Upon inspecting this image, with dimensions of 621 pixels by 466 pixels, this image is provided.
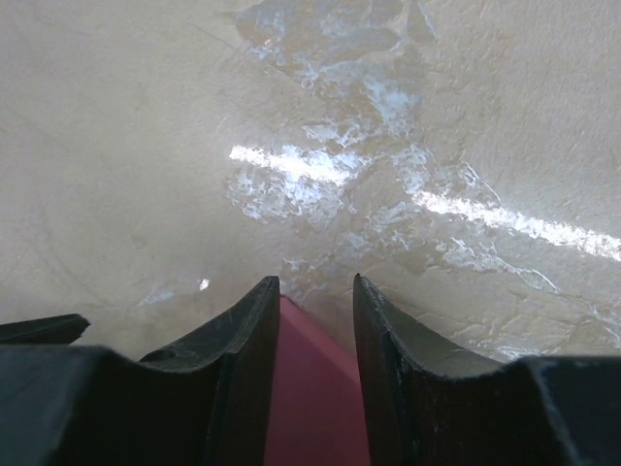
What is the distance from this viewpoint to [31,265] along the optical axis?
0.726 feet

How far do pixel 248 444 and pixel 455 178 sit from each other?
12.7cm

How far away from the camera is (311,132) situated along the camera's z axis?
17.8 centimetres

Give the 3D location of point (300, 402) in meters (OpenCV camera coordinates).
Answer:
(-0.008, 0.070, 0.163)

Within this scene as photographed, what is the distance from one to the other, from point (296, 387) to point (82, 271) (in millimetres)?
138

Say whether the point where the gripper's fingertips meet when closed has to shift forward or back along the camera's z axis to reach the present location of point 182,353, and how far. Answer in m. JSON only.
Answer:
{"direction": "back", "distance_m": 0.075}

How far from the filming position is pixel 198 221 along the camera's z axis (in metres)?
0.193

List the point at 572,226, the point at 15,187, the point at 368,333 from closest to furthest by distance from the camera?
the point at 368,333 < the point at 572,226 < the point at 15,187

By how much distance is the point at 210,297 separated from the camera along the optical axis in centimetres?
18.9

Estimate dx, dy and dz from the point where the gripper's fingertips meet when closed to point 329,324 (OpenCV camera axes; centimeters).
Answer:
(0.6, 2.1, 2.3)

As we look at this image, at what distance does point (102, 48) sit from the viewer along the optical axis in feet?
0.704

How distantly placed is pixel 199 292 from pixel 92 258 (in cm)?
7.0

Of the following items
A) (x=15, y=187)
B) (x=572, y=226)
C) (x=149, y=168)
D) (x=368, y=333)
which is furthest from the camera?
(x=15, y=187)

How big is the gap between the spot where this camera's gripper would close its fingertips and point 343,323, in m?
0.031

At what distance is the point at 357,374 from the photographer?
0.162 metres

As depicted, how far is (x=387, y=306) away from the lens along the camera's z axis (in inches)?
4.35

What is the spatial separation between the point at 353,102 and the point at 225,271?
0.100m

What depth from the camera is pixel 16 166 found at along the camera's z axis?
0.748 ft

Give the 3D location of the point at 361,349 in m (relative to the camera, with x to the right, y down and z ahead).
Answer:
(0.013, 0.034, 0.117)

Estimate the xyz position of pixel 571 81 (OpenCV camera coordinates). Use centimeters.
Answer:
(10.1, -6.3, 15.0)

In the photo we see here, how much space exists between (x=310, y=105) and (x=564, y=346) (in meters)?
0.148

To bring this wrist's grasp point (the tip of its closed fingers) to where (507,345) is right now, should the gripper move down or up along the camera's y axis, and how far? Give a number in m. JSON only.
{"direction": "down", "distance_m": 0.025}

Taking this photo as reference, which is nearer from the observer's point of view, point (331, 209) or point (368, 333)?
point (368, 333)

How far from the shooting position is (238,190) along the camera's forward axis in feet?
0.614

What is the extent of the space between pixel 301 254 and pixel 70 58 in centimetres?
18.3

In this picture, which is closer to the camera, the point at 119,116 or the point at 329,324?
the point at 329,324

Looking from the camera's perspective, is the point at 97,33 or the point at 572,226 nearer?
the point at 572,226
